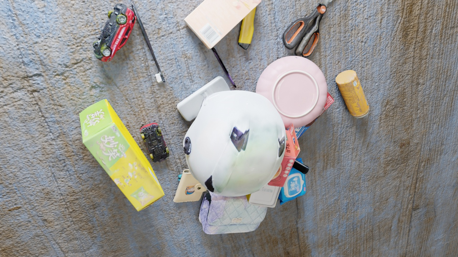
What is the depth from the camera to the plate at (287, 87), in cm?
84.8
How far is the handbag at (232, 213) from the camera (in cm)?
96.8
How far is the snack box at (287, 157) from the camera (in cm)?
83.8
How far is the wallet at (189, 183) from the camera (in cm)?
89.6
